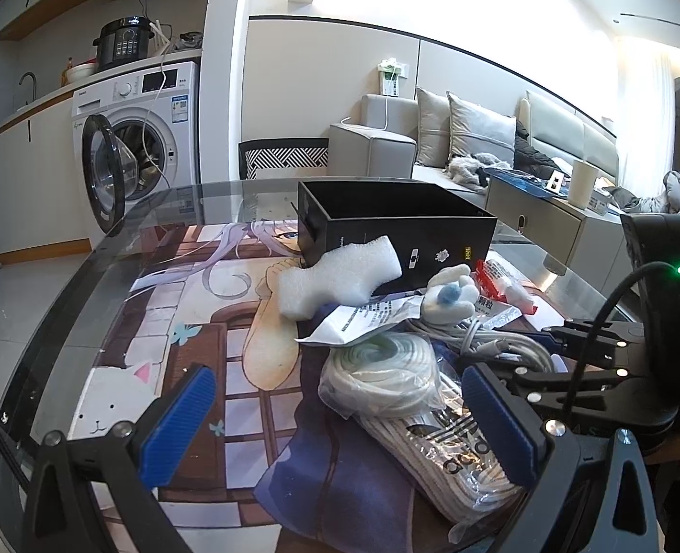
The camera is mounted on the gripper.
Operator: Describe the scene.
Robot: A glass table with an illustrated mat holds an open black box, a piece of white foam, bundled pale cables and some plastic and paper packaging. Two gripper fingers with blue pads reach in from the bottom, and another black device stands at the right. Behind the table are a front-loading washing machine with its door open and a light sofa with cushions.
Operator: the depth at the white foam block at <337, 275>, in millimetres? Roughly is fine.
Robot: The camera is 204 mm from the white foam block at <337, 275>.
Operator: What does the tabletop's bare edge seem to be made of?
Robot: Glass
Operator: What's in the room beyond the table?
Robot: Washing machine, sofa, cushions, cabinets, chair, curtain
